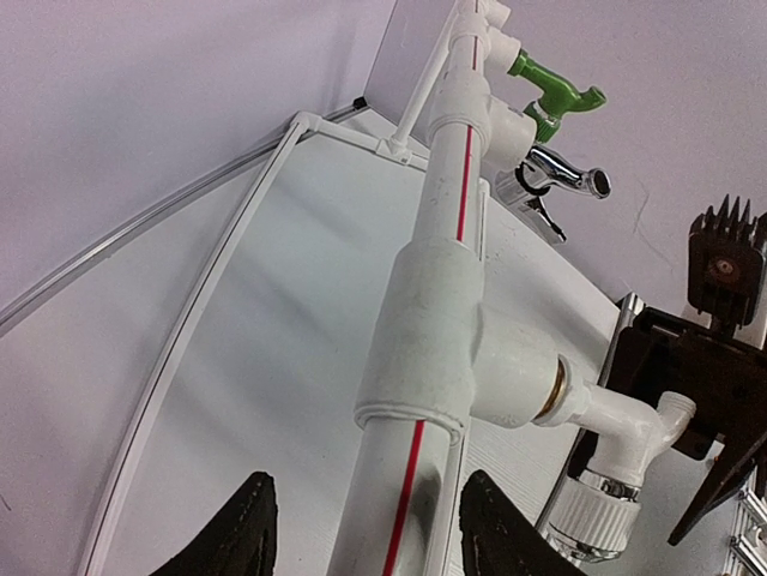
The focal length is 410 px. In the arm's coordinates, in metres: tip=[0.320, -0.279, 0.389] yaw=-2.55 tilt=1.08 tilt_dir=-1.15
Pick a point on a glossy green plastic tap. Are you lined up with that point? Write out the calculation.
Glossy green plastic tap: pixel (560, 99)
Spot straight below the gripper: (371, 489)
Gap right in the image ≈ 0.184 m
Gap up in the image ≈ 0.314 m
Image right, in the arm's axes = (cos(yaw), sin(yaw)) = (cos(-2.55), sin(-2.55)) = (-0.830, -0.558)
Image up, in the arm's axes = (-sin(yaw), cos(yaw)) = (0.558, -0.830)
Move = gap right × image right + gap up × image up = 0.184 × (-0.830, -0.558) + 0.314 × (0.558, -0.830) = (0.022, -0.363) m
Target = tip + move = (0.320, -0.279) + (0.022, -0.363) = (0.342, -0.642) m
Length of the move = √(0.022² + (-0.363)²) = 0.364 m
Lined up (within 0.02 m)? 0.364 ≥ 0.02, so no
